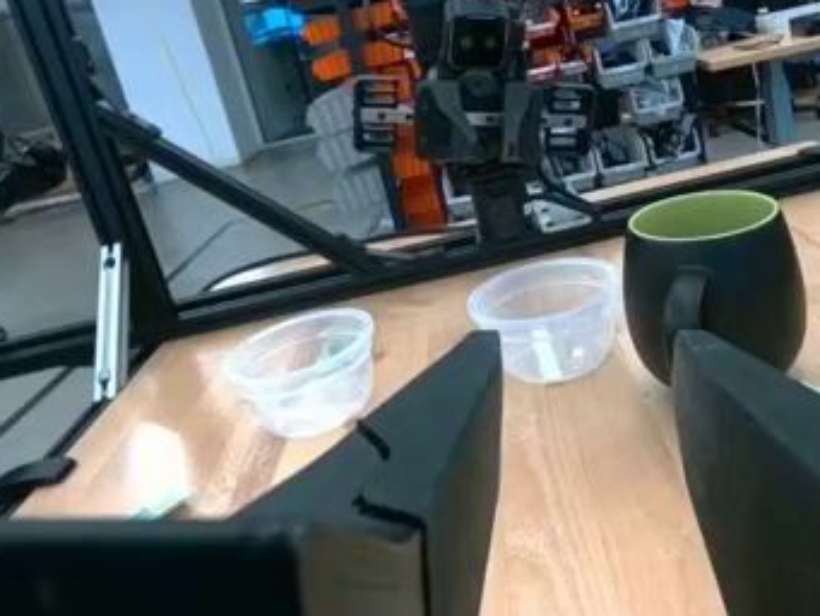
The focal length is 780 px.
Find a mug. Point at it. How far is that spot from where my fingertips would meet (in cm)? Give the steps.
Where the fingertips would meet: at (584, 361), depth ≈ 10.9 cm
Mug: at (710, 261), depth ≈ 37.5 cm
Ahead = object depth - fingertip depth = 37.5 - 10.9 = 26.6 cm
Right of the fingertips ≈ 8.7 cm
Down from the fingertips ≈ -0.3 cm
Straight-line distance = √(ahead² + right² + down²) = √(26.6² + 8.7² + (-0.3)²) = 28.0 cm
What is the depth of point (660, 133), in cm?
229.2
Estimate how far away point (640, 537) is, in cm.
35.5
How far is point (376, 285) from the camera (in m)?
0.756
